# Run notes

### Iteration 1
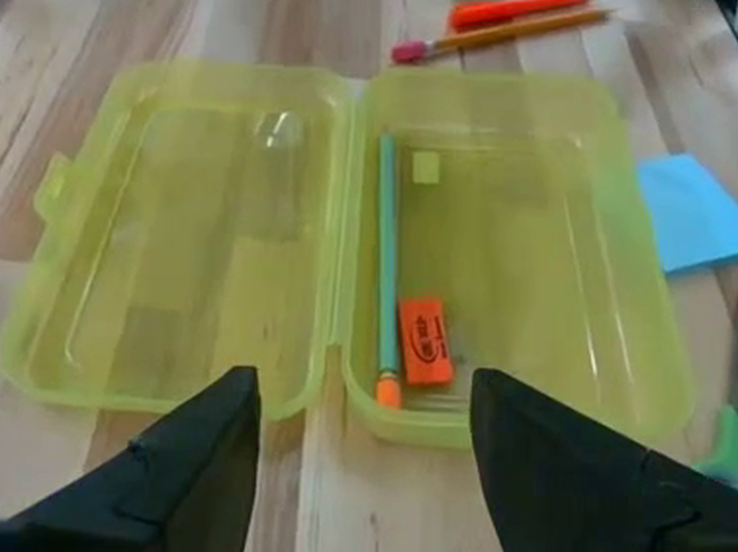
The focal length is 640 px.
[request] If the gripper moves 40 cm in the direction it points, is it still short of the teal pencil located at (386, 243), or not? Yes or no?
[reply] no

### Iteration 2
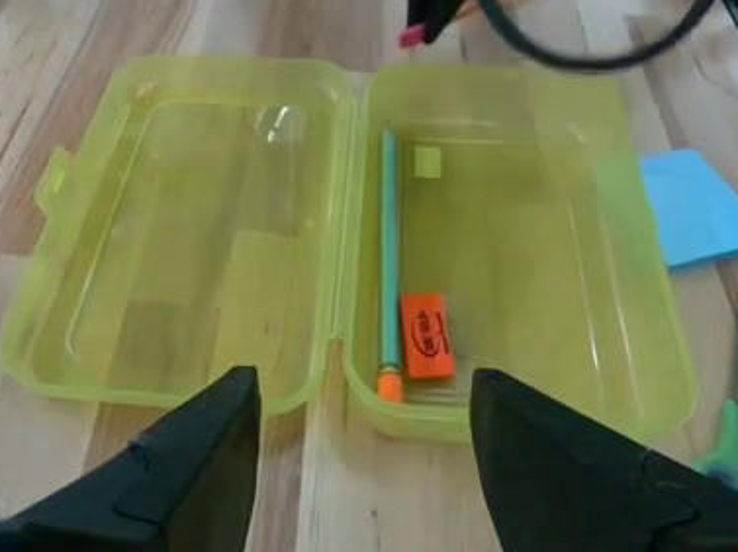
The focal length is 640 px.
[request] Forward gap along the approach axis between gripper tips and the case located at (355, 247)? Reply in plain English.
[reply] The remaining forward travel before the fingers are even with the case located at (355, 247) is 21.7 cm.

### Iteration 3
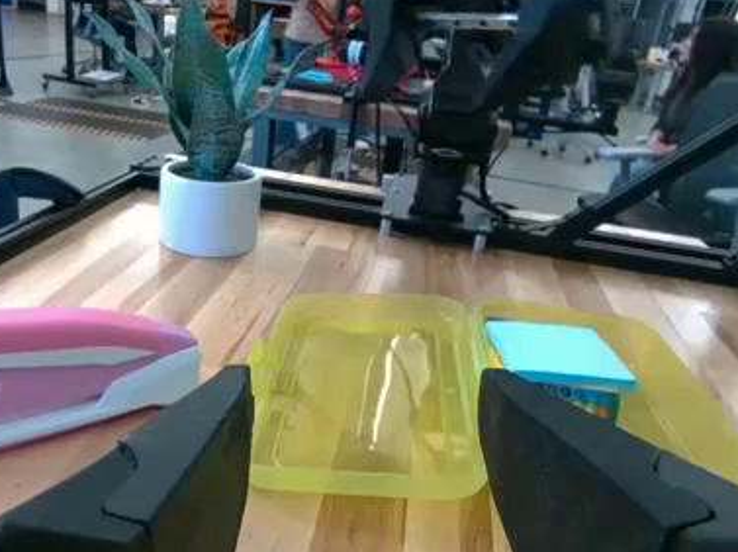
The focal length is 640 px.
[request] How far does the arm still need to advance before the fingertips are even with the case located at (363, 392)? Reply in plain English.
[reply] In the pointing direction, the distance still to close between the jaws and the case located at (363, 392) is 27.6 cm.

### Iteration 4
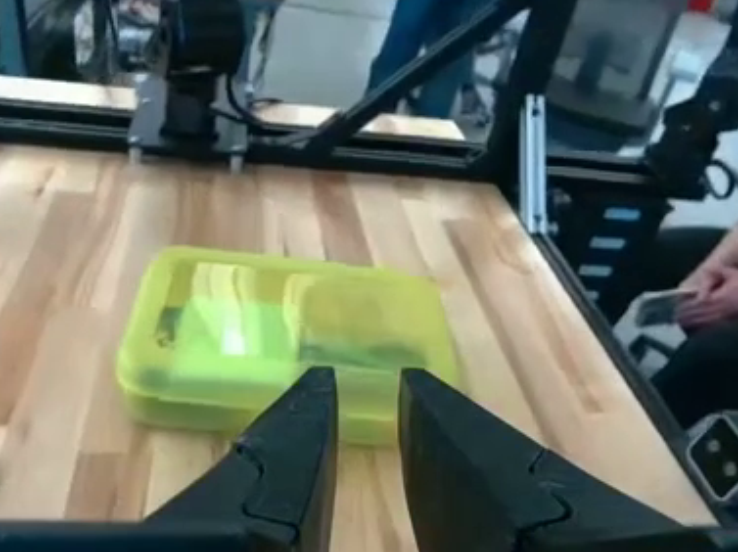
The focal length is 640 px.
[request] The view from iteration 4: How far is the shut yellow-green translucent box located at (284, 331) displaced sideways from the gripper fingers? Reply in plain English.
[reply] Laterally, the shut yellow-green translucent box located at (284, 331) lies away from the gripper tips by 3.4 cm to the left.
